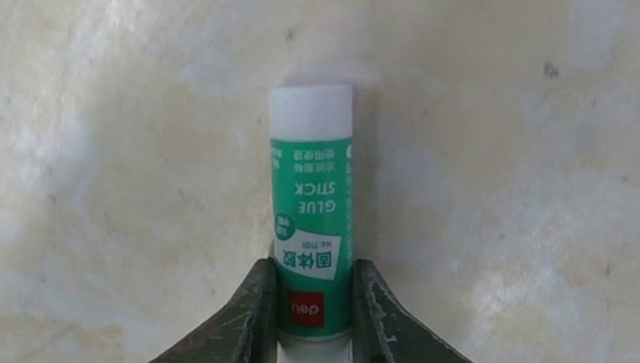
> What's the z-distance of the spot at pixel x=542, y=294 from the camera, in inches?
Roughly 5.7 in.
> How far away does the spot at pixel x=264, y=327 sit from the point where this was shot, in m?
Approximately 0.103 m.
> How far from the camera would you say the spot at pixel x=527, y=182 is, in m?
Somewhere near 0.141 m.
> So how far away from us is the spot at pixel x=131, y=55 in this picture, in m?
I'd say 0.147 m.
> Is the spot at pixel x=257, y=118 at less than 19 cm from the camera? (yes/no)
Yes.
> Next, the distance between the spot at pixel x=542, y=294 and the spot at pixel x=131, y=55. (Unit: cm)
My estimate is 12.4 cm.
